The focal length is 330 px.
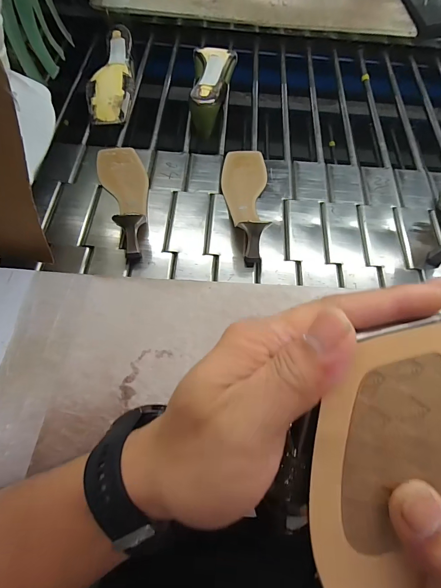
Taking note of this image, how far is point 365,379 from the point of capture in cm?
13.7

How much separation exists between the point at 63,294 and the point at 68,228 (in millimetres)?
161

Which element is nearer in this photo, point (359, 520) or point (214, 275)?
point (359, 520)

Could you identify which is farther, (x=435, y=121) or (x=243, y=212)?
(x=435, y=121)

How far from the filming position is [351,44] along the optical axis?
2.615ft

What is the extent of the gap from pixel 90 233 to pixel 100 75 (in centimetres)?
32.8

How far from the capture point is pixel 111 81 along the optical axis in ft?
1.991

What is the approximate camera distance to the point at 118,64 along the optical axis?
621 mm

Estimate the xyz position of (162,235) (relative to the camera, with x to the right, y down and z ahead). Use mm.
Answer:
(-93, -93, 521)

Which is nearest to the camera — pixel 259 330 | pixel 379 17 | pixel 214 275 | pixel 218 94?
pixel 259 330

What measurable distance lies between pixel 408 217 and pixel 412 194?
0.173ft

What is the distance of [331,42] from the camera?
2.636 ft

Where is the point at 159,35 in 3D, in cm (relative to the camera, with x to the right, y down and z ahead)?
(-14.8, -62.6, 79.0)

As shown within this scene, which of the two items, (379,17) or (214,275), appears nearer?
(214,275)

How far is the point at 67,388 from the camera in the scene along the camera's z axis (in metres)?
0.351

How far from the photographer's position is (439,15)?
0.758 metres

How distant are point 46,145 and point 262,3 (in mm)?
712

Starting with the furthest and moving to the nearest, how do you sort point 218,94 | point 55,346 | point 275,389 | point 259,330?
point 218,94 > point 55,346 > point 259,330 > point 275,389

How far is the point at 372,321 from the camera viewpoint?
0.140 meters

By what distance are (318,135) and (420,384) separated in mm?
633

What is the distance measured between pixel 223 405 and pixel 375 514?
8.7 cm

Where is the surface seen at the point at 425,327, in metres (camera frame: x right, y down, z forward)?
(0.087, 0.014, 0.139)

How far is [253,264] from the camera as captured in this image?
500mm
